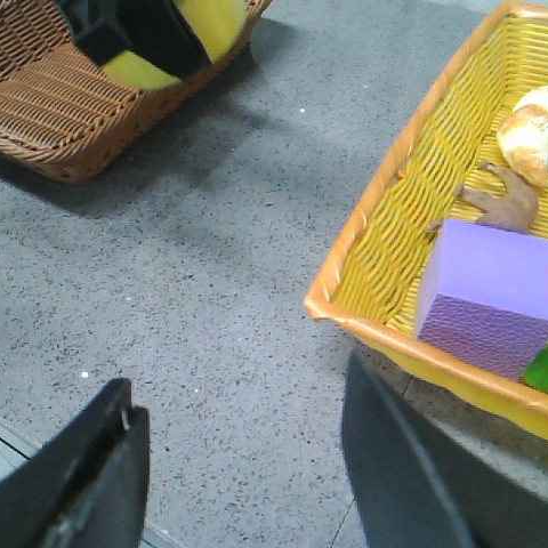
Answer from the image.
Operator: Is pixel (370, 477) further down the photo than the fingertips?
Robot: Yes
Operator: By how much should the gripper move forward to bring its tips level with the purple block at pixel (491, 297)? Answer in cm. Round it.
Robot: About 17 cm
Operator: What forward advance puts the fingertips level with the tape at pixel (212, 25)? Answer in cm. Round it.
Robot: About 26 cm
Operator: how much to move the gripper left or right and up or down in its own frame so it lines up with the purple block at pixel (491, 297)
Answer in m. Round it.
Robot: Right: 0.13 m, down: 0.05 m
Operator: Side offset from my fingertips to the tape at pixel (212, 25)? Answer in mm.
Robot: Left: 15 mm
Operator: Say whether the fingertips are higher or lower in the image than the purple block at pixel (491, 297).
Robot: Lower
